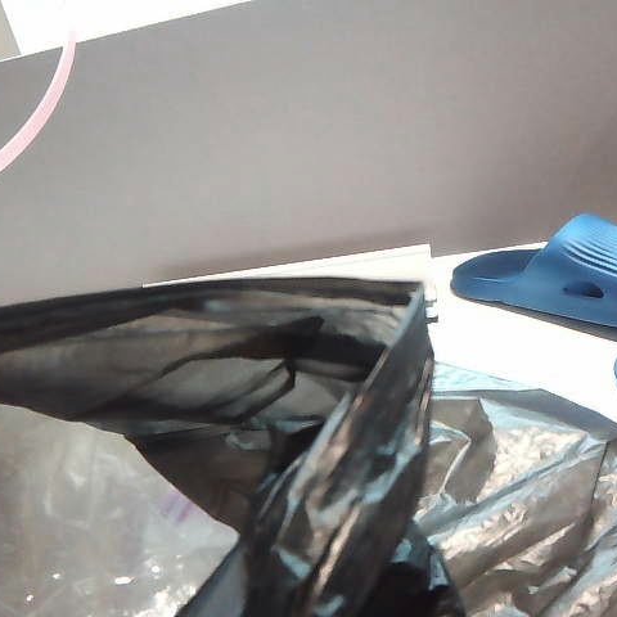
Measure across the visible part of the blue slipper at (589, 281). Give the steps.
Physical size ≈ 9.8 cm
Endpoints: (582, 319), (601, 219)
Size in pixels = √((601 − 582)² + (319 − 219)²) = 102 px
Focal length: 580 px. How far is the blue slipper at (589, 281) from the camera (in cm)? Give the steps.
Distance from the camera = focal length × physical size / size in pixels = 580 × 9.8 / 102 = 55.7 cm
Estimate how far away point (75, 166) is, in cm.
73.4
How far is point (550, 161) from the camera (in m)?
0.66
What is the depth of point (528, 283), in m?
0.57
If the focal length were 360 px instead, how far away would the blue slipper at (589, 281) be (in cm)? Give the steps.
Distance from the camera = focal length × physical size / size in pixels = 360 × 9.8 / 102 = 34.6 cm
